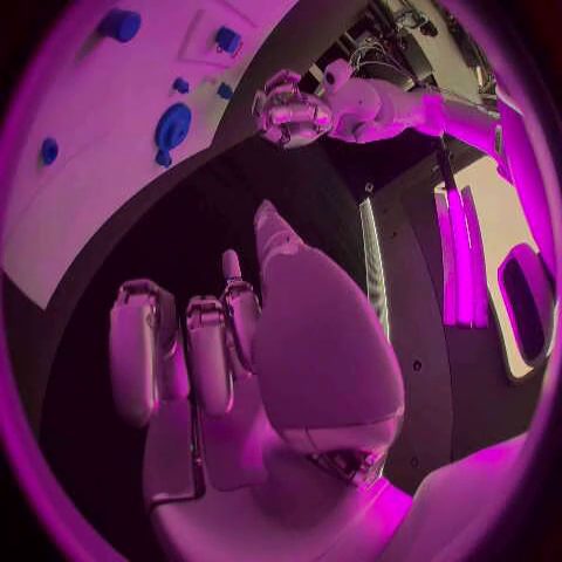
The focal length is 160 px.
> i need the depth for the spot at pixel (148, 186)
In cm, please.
Its depth is about 20.5 cm.
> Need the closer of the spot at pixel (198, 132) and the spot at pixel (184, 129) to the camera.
The spot at pixel (184, 129), by the look of it.
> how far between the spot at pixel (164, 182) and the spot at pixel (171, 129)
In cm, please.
Somewhere around 13.4 cm.
